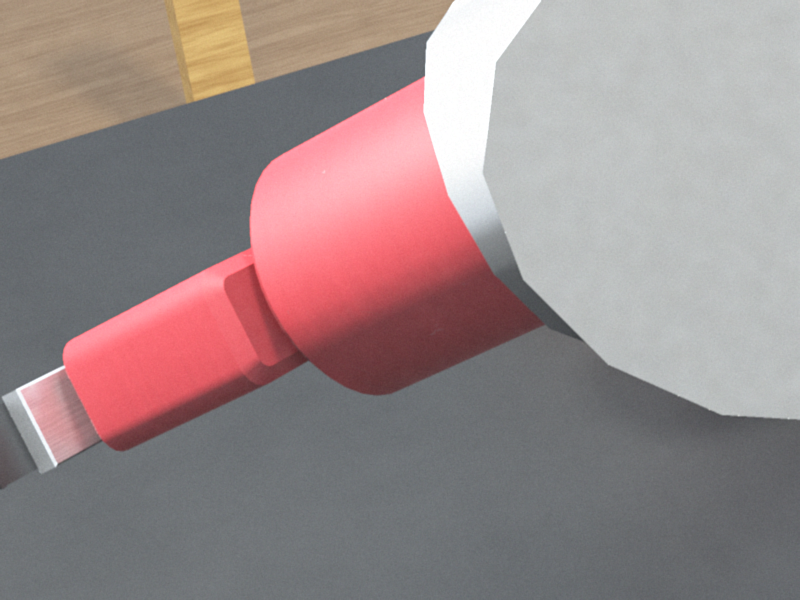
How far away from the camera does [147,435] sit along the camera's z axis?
1.792 ft

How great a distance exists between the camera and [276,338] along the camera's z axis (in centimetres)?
53.2

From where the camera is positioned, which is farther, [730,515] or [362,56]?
[362,56]

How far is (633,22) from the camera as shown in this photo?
1.392 ft

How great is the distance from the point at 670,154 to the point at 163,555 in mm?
407

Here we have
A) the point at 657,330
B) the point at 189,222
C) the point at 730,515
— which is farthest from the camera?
the point at 189,222

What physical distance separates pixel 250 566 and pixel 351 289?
0.292 meters

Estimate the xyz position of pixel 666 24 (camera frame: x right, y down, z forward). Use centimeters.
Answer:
(4.8, -4.9, 42.3)

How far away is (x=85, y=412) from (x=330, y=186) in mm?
85

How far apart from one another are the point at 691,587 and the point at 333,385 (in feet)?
0.605

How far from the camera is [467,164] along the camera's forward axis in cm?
48.3

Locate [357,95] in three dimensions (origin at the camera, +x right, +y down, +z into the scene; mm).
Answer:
(-19, -94, 1080)

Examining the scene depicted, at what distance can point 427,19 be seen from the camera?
2.629 metres

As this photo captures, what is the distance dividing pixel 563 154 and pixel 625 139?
0.013m

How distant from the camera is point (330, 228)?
0.518 meters

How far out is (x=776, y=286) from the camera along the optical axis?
0.446 metres

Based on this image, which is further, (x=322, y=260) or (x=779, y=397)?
(x=322, y=260)

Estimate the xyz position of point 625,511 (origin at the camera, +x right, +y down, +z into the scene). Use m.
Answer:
(0.075, 0.071, 0.788)

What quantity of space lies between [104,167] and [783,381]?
2.094 ft

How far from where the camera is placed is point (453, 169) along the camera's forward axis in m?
0.485

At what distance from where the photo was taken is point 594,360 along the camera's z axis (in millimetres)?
867

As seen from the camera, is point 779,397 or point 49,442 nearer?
point 779,397

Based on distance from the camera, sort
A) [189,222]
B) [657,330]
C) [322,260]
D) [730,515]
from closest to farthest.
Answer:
[657,330]
[322,260]
[730,515]
[189,222]
